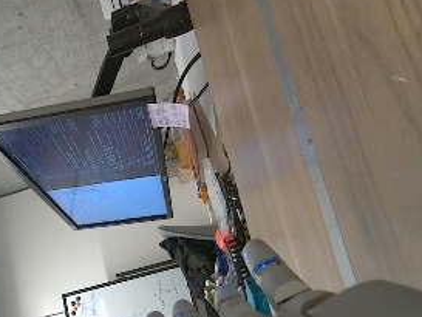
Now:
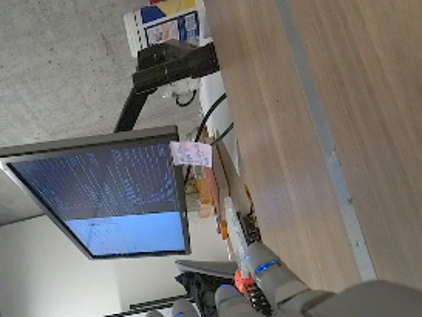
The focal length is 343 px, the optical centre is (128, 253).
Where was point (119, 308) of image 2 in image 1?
[106, 277]
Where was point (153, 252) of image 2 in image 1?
[136, 218]
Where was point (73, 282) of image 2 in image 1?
[58, 254]
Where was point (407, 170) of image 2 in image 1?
[351, 106]
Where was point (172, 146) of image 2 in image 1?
[150, 108]
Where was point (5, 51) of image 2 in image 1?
out of view
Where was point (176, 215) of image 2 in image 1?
[157, 179]
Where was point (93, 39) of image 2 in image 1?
[63, 1]
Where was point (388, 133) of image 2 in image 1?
[337, 75]
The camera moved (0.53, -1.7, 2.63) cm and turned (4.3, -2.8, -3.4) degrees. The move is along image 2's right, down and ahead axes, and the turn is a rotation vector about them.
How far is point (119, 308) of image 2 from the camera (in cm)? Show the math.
Same point in image 1: (106, 277)
Lens distortion: small, but non-square pixels can throw off triangulation
Estimated depth ≈ 226.9 cm
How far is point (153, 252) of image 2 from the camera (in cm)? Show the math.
Same point in image 1: (136, 218)
Lens distortion: small
Without the rotation = (136, 218) rotated by (-4.3, 2.8, 3.4) degrees = (154, 245)
Shift in y = 245 − 252 = -7 px, too small to triangulate
Estimated depth ≈ 114.1 cm
